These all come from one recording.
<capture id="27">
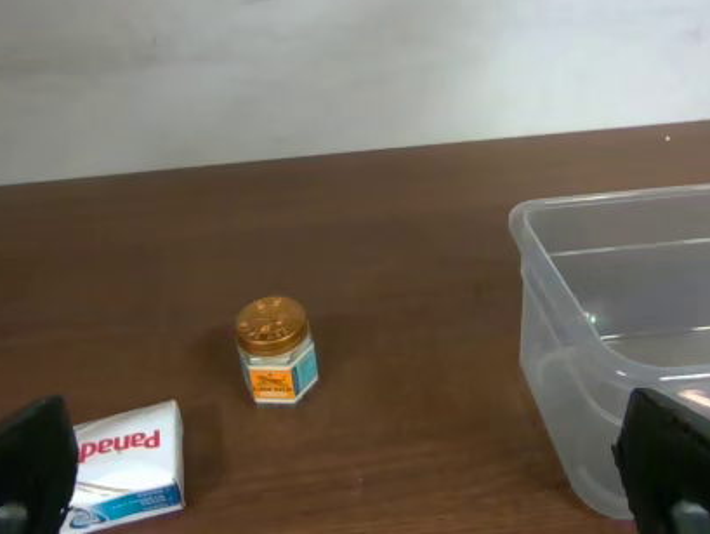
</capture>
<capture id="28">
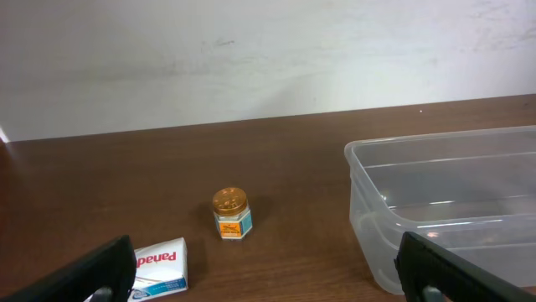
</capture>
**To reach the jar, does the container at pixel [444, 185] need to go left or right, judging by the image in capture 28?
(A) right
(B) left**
(B)

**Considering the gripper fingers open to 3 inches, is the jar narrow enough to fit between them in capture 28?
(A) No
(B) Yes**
(B)

